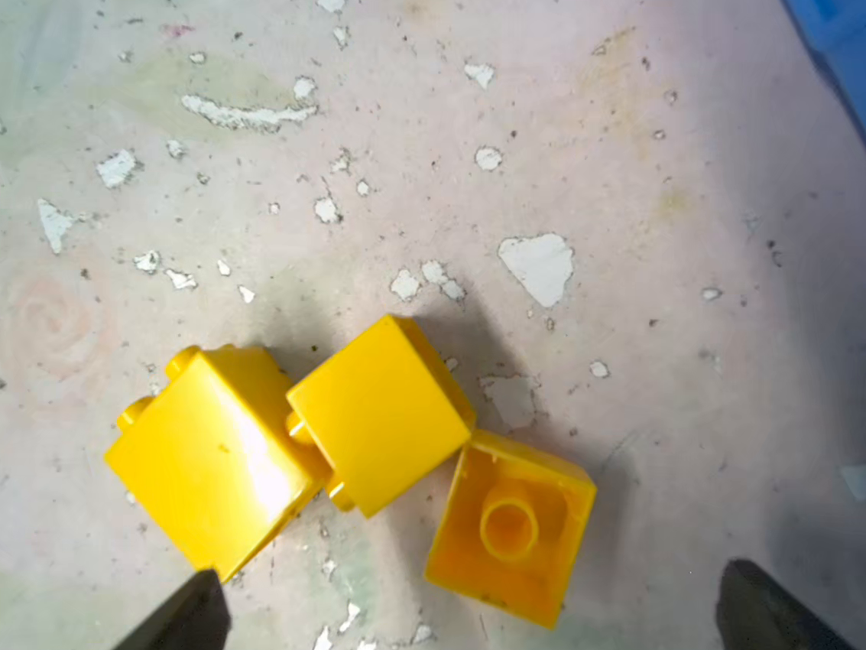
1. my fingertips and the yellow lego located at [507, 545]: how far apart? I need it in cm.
The yellow lego located at [507, 545] is 2.7 cm away.
